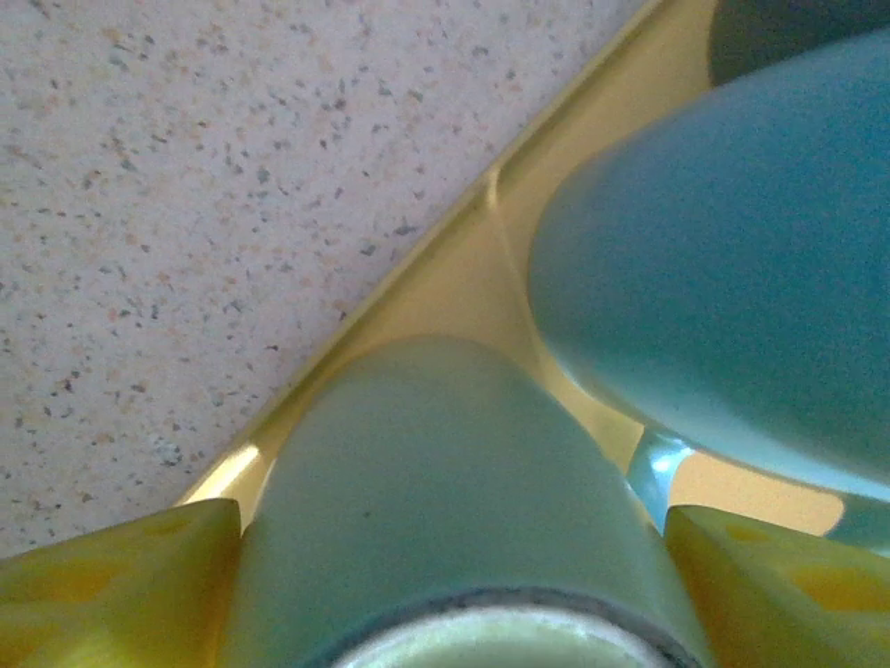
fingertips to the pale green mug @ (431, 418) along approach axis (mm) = 5
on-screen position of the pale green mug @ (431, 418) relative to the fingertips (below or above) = above
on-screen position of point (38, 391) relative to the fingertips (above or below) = above
